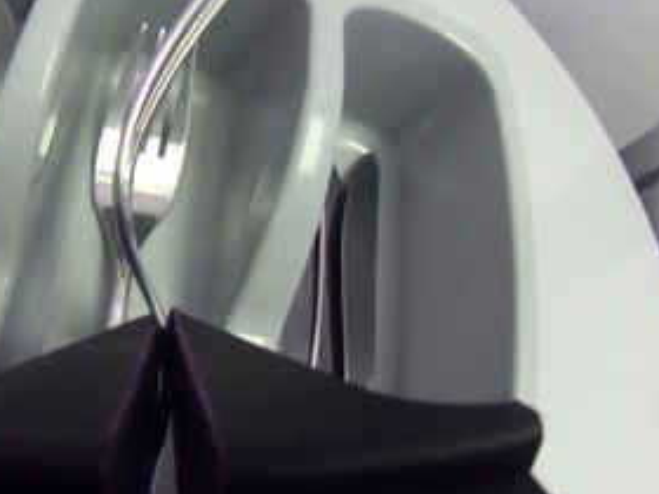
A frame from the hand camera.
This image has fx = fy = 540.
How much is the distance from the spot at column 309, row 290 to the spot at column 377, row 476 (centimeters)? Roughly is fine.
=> Around 12 cm, point to point.
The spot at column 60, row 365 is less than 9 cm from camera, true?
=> Yes.
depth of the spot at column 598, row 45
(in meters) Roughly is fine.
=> Somewhere near 0.52 m.
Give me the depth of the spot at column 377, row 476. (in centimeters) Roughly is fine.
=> Somewhere near 4 cm.
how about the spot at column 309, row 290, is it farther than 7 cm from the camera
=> Yes.
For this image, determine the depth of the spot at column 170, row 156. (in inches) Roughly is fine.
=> About 6 in.
